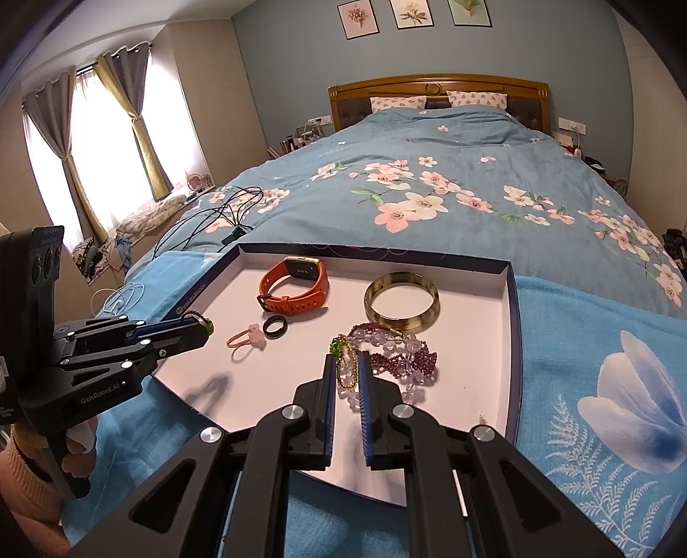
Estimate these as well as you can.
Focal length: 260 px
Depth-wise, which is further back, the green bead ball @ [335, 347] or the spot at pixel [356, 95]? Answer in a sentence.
Out of the green bead ball @ [335, 347] and the spot at pixel [356, 95], the one further from the camera is the spot at pixel [356, 95].
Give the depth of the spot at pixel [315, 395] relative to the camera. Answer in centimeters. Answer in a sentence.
Measured from the camera, the spot at pixel [315, 395] is 8.5 centimeters away.
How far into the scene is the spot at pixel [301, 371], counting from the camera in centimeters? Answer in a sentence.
The z-distance from the camera to the spot at pixel [301, 371] is 18.7 centimeters.
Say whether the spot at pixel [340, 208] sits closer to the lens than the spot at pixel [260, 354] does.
no
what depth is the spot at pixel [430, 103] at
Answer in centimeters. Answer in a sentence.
The z-distance from the camera to the spot at pixel [430, 103] is 147.1 centimeters.
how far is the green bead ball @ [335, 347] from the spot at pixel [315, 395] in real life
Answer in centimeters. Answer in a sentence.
The straight-line distance between the spot at pixel [315, 395] and the green bead ball @ [335, 347] is 4.7 centimeters.
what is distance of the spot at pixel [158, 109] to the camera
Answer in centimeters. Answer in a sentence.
The estimated depth of the spot at pixel [158, 109] from the camera is 149.7 centimeters.
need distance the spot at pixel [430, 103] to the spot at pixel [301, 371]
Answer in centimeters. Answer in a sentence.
The spot at pixel [430, 103] and the spot at pixel [301, 371] sit about 206.1 centimeters from each other.
